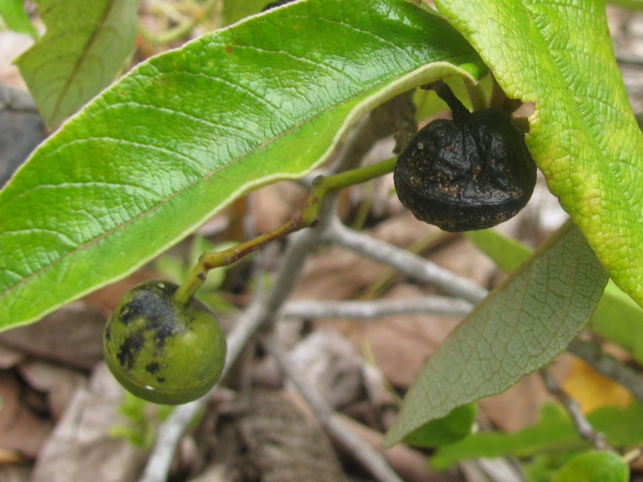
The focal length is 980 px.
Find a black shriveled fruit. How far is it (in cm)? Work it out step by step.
Pixel: (466, 170)
Endpoints: (395, 185), (529, 154)
Size in pixels = sqrt((529 - 395)^2 + (185 - 154)^2) = 138 px
Actual size: about 2.1 cm
Depth = focal length * actual size / size in pixels = 980 * 2.1 / 138 = 14.9 cm
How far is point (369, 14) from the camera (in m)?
0.138
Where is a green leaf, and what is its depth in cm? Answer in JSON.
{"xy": [561, 78], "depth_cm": 14.1}
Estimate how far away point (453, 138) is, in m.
0.146
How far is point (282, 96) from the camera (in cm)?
13.5
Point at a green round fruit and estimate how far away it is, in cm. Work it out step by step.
Pixel: (164, 345)
Endpoints: (117, 306), (212, 385)
Size in pixels = sqrt((212 - 117)^2 + (385 - 306)^2) = 124 px
Actual size: about 2.0 cm
Depth = focal length * actual size / size in pixels = 980 * 2.0 / 124 = 15.8 cm
